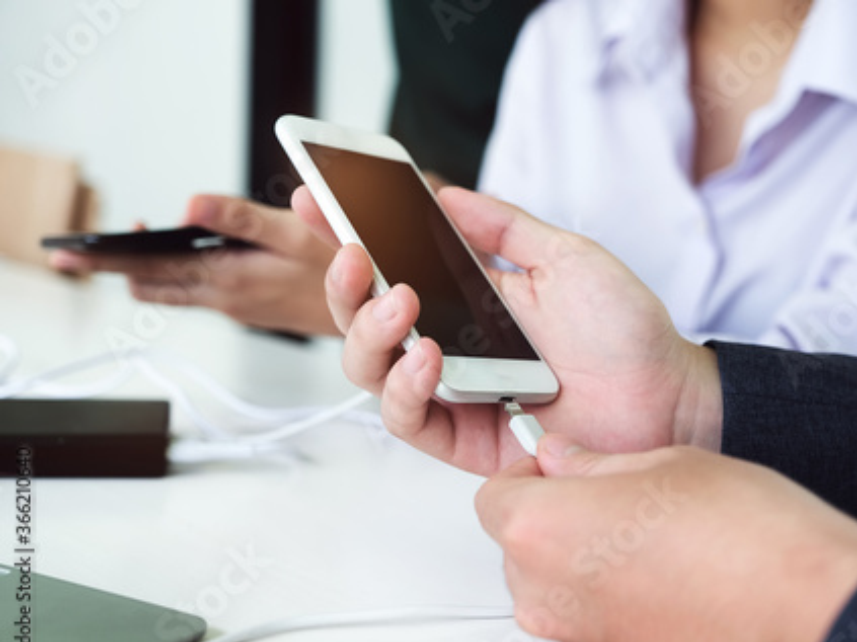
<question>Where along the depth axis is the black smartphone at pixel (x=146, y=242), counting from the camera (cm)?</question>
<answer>83.0 cm</answer>
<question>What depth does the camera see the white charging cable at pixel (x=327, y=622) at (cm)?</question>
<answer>56.3 cm</answer>
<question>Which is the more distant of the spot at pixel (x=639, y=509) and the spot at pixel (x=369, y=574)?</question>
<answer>The spot at pixel (x=369, y=574)</answer>
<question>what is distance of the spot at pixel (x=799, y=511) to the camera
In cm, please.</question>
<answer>50.7 cm</answer>
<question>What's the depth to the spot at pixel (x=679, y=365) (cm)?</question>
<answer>70.3 cm</answer>
